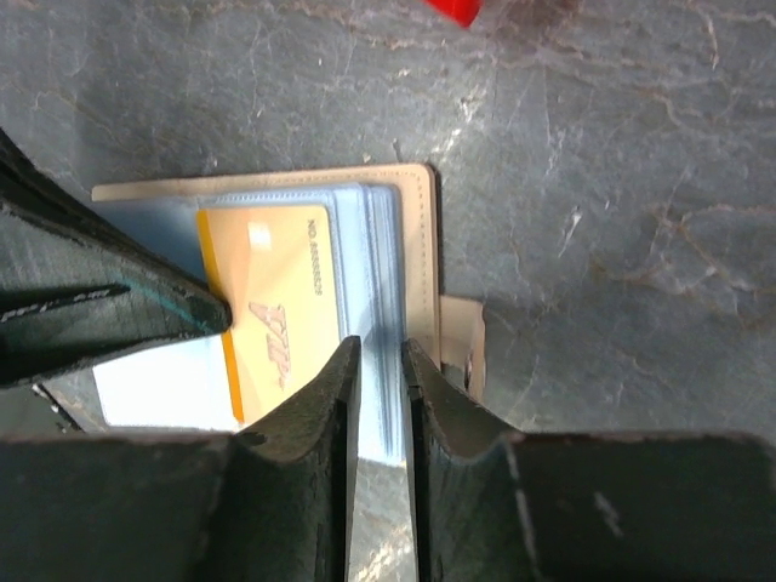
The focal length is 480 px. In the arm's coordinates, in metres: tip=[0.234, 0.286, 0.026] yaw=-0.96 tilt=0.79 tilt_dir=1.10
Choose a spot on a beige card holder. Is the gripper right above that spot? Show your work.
Beige card holder: pixel (449, 324)
Going straight down, the gripper lands at: (385, 344)
Offset right in the image ~ 0.019 m
Offset up in the image ~ 0.008 m
Image right, in the arm's axes = (cos(yaw), sin(yaw)) = (cos(-0.96), sin(-0.96)) = (0.574, -0.819)
Image up, in the arm's axes = (-sin(yaw), cos(yaw)) = (0.819, 0.574)
Move = offset right * image right + offset up * image up = 0.019 * (0.574, -0.819) + 0.008 * (0.819, 0.574) = (0.017, -0.011) m
Target = tip + move = (0.234, 0.286) + (0.017, -0.011) = (0.251, 0.275) m
Distance to move = sqrt(0.017**2 + (-0.011)**2) = 0.02025 m
Lined up (within 0.02 m)? 0.02025 >= 0.02, so no
